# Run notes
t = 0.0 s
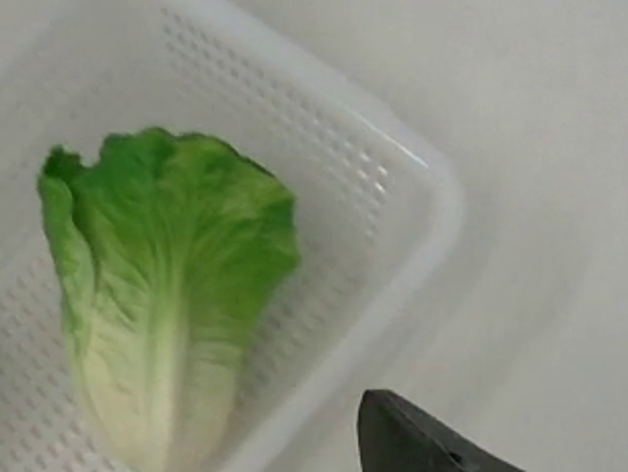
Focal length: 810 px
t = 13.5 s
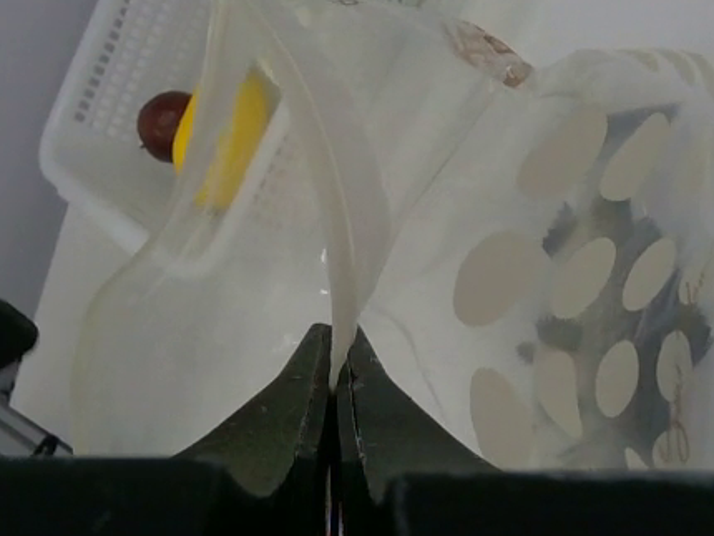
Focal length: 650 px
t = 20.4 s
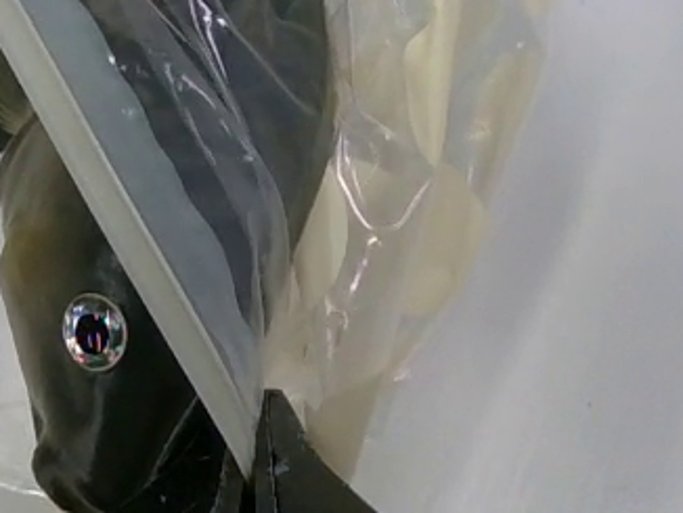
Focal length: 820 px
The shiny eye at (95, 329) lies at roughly 11.8 cm from the camera.
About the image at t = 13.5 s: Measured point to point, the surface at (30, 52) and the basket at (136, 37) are 25.1 cm apart.
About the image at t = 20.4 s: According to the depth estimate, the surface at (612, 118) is 24.2 cm from the camera.
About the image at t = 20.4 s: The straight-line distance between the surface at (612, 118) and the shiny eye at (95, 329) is 17.5 cm.
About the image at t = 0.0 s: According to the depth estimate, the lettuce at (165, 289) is 37.7 cm from the camera.
